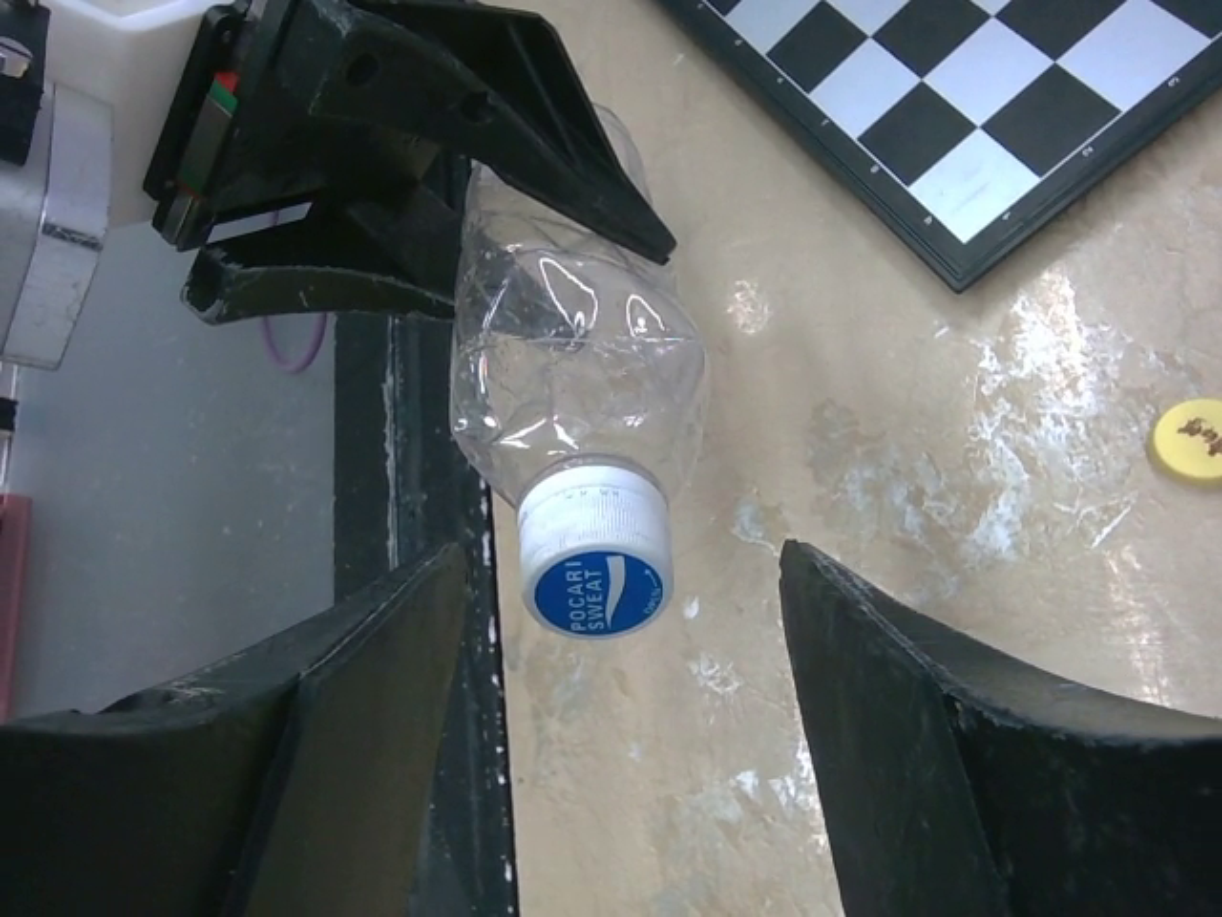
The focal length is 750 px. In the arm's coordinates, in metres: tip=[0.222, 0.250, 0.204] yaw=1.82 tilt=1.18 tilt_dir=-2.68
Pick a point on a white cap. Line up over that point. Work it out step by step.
White cap: pixel (592, 520)
Where the gripper would land: (619, 560)
Gap right in the image: about 0.001 m
Gap up in the image: about 0.006 m
Image right, in the arm's axes = (cos(yaw), sin(yaw)) = (cos(1.82), sin(1.82)) = (-0.247, 0.969)
Image up, in the arm's axes = (-sin(yaw), cos(yaw)) = (-0.969, -0.247)
Move = gap right * image right + gap up * image up = 0.001 * (-0.247, 0.969) + 0.006 * (-0.969, -0.247) = (-0.006, -0.001) m
Target = tip + move = (0.222, 0.250) + (-0.006, -0.001) = (0.216, 0.249) m
Length of the move = sqrt((-0.006)^2 + (-0.001)^2) = 0.006 m
Already lined up (within 0.02 m)? 0.006 < 0.02, so yes
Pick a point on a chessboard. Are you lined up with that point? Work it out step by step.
Chessboard: pixel (969, 115)
Where the gripper would land: (619, 560)
Gap right in the image: about 0.077 m
Gap up in the image: about 0.198 m
Image right, in the arm's axes = (cos(yaw), sin(yaw)) = (cos(1.82), sin(1.82)) = (-0.247, 0.969)
Image up, in the arm's axes = (-sin(yaw), cos(yaw)) = (-0.969, -0.247)
Move = gap right * image right + gap up * image up = 0.077 * (-0.247, 0.969) + 0.198 * (-0.969, -0.247) = (-0.211, 0.026) m
Target = tip + move = (0.222, 0.250) + (-0.211, 0.026) = (0.011, 0.276) m
Length of the move = sqrt((-0.211)^2 + 0.026^2) = 0.213 m
Lined up (within 0.02 m)? 0.213 >= 0.02, so no
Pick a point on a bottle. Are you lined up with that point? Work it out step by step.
Bottle: pixel (579, 383)
Where the gripper would land: (619, 560)
Gap right in the image: about -0.013 m
Gap up in the image: about 0.042 m
Image right, in the arm's axes = (cos(yaw), sin(yaw)) = (cos(1.82), sin(1.82)) = (-0.247, 0.969)
Image up, in the arm's axes = (-sin(yaw), cos(yaw)) = (-0.969, -0.247)
Move = gap right * image right + gap up * image up = -0.013 * (-0.247, 0.969) + 0.042 * (-0.969, -0.247) = (-0.037, -0.023) m
Target = tip + move = (0.222, 0.250) + (-0.037, -0.023) = (0.185, 0.227) m
Length of the move = sqrt((-0.037)^2 + (-0.023)^2) = 0.044 m
Lined up (within 0.02 m)? 0.044 >= 0.02, so no
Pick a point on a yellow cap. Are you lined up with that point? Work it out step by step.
Yellow cap: pixel (1186, 440)
Where the gripper would land: (619, 560)
Gap right in the image: about 0.130 m
Gap up in the image: about 0.055 m
Image right, in the arm's axes = (cos(yaw), sin(yaw)) = (cos(1.82), sin(1.82)) = (-0.247, 0.969)
Image up, in the arm's axes = (-sin(yaw), cos(yaw)) = (-0.969, -0.247)
Move = gap right * image right + gap up * image up = 0.130 * (-0.247, 0.969) + 0.055 * (-0.969, -0.247) = (-0.085, 0.112) m
Target = tip + move = (0.222, 0.250) + (-0.085, 0.112) = (0.137, 0.362) m
Length of the move = sqrt((-0.085)^2 + 0.112^2) = 0.141 m
Lined up (within 0.02 m)? 0.141 >= 0.02, so no
